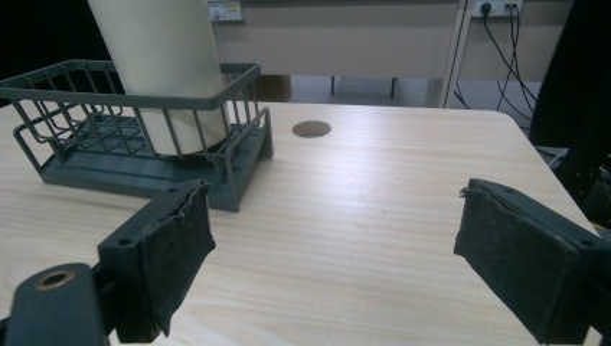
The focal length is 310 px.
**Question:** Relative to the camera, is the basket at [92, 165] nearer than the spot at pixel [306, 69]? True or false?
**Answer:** true

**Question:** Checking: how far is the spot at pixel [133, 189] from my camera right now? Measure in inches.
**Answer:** 12 in

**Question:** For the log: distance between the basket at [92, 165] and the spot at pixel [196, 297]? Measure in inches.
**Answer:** 8 in

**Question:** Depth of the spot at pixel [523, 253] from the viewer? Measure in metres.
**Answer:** 0.07 m

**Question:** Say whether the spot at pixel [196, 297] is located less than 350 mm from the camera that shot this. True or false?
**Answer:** true

